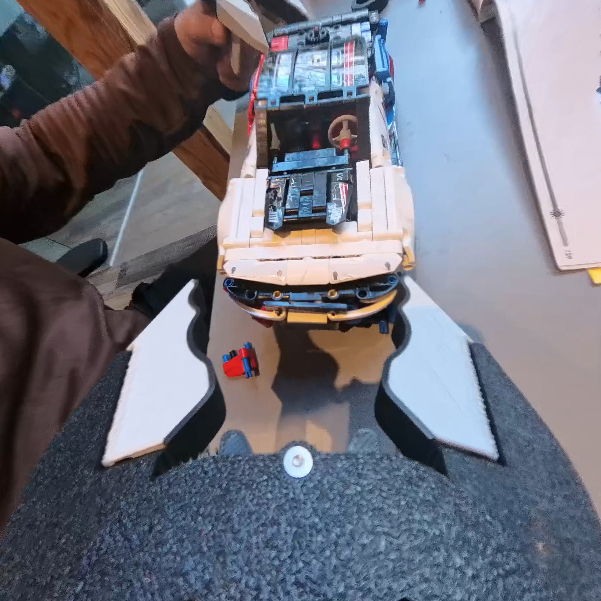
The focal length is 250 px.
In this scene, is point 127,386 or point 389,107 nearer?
point 127,386

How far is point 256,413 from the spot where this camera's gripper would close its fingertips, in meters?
0.116

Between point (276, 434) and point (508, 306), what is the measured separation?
0.565 feet

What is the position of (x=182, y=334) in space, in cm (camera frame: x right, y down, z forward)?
(-4.2, 1.2, 9.0)

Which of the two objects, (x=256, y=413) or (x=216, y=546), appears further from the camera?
(x=256, y=413)

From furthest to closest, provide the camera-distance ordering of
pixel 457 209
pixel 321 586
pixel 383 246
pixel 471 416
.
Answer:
pixel 457 209, pixel 383 246, pixel 471 416, pixel 321 586

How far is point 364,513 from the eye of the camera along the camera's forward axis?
45 millimetres

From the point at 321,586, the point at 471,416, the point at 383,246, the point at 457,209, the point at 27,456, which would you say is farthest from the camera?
the point at 27,456

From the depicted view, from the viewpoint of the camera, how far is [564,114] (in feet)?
0.532

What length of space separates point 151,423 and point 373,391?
0.136 m

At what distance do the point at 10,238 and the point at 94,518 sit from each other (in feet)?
1.615

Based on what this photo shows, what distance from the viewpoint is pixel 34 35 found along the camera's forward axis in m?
2.669

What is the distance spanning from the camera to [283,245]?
14.8 centimetres

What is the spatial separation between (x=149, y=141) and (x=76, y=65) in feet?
16.899

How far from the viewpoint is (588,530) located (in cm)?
4.6

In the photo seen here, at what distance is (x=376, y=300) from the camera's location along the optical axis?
0.455ft

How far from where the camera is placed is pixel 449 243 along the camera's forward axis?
17.6 cm

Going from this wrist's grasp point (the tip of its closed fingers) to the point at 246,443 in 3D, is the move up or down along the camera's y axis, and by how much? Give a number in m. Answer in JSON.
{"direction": "down", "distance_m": 0.047}

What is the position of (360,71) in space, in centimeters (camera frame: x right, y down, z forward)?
(4.0, -15.3, 16.8)

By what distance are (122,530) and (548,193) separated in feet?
0.779

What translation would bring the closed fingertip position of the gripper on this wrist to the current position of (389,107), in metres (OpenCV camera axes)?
(0.071, -0.139, 0.046)

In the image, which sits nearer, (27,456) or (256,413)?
(256,413)

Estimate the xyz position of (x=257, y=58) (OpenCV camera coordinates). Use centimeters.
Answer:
(-5.3, -29.7, 31.0)

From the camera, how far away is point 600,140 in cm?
15.2

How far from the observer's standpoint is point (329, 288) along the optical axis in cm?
14.3

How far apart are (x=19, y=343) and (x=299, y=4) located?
446 millimetres

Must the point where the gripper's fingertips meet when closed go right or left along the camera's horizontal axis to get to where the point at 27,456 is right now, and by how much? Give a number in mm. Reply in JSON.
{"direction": "left", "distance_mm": 251}
